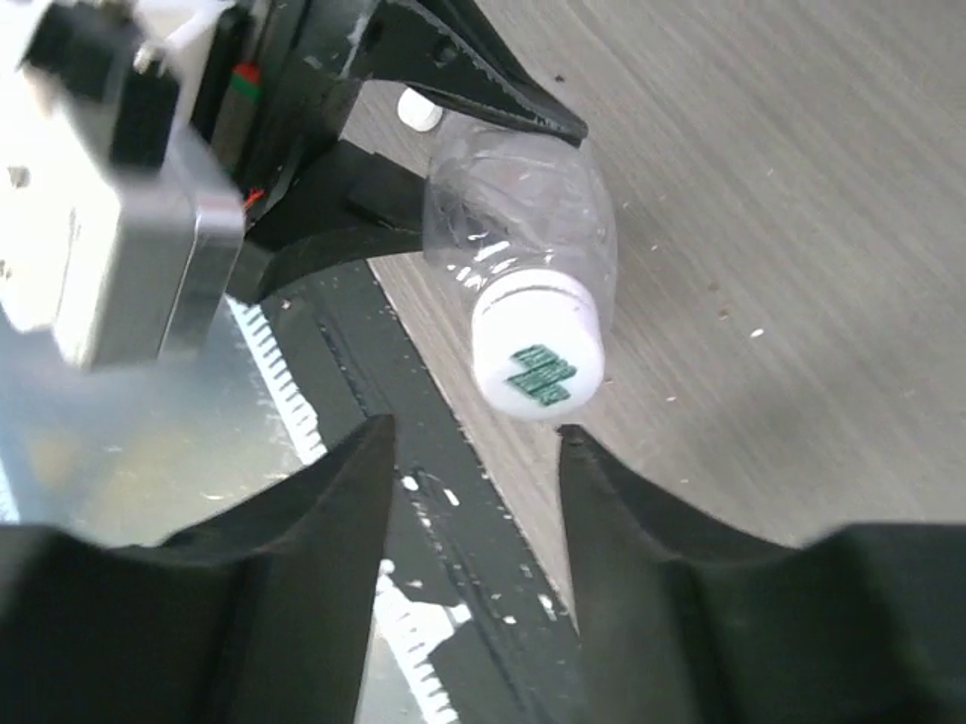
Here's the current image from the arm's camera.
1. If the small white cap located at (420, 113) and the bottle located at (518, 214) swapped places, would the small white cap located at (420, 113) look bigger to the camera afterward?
Yes
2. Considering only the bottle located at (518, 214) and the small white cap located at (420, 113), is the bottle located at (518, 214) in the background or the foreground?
The foreground
